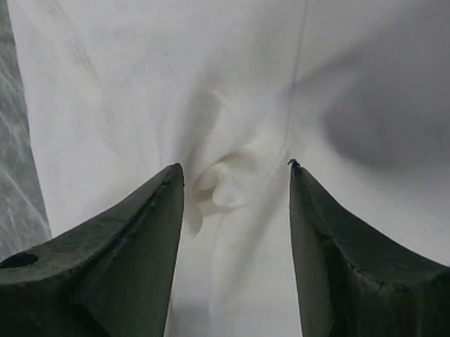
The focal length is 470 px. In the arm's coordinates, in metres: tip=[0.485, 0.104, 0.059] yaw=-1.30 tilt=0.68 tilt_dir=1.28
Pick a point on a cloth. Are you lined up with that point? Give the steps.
Cloth: pixel (382, 12)
Going straight down, the gripper lands at: (300, 121)
Error right in the image ≈ 0.027 m
Error up in the image ≈ 0.048 m
Image right, in the arm's axes = (cos(yaw), sin(yaw)) = (cos(-1.30), sin(-1.30)) = (0.267, -0.964)
Image up, in the arm's axes = (-sin(yaw), cos(yaw)) = (0.964, 0.267)
Move = error right * image right + error up * image up = 0.027 * (0.267, -0.964) + 0.048 * (0.964, 0.267) = (0.053, -0.013) m
New position = tip + move = (0.485, 0.104) + (0.053, -0.013) = (0.538, 0.091) m
Length of the move = sqrt(0.053^2 + (-0.013)^2) = 0.055 m
Lined up (within 0.02 m)? 0.055 >= 0.02, so no
